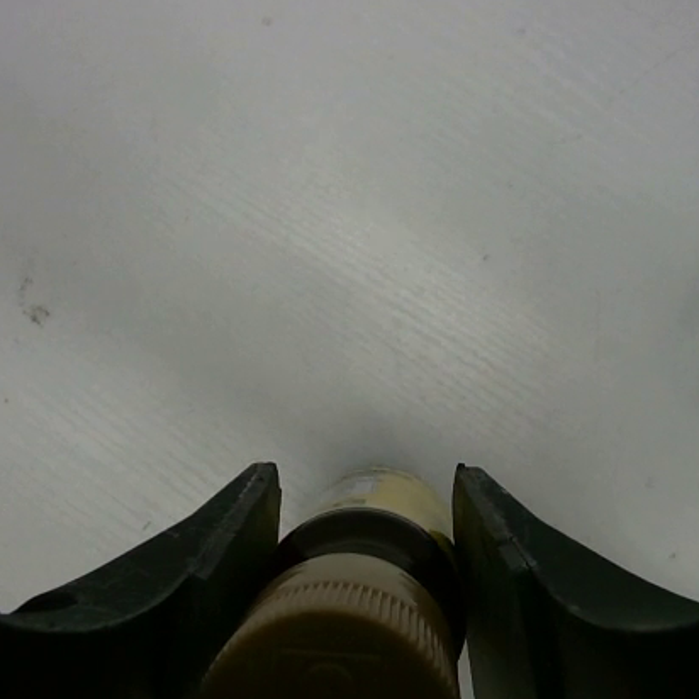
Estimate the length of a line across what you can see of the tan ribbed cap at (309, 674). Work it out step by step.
True span: about 2.7 cm
Opposite edges: (207, 674), (455, 674)
Span in the image = 455 - 207 = 248 px
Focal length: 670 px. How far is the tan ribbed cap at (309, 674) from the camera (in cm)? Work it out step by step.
Depth = focal length * true span / span in the image = 670 * 2.7 / 248 = 7.3 cm
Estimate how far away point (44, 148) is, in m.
0.232
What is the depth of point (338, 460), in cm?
22.6
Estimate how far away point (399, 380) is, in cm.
22.6
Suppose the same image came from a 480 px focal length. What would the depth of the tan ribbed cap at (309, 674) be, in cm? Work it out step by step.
Depth = focal length * true span / span in the image = 480 * 2.7 / 248 = 5.2 cm
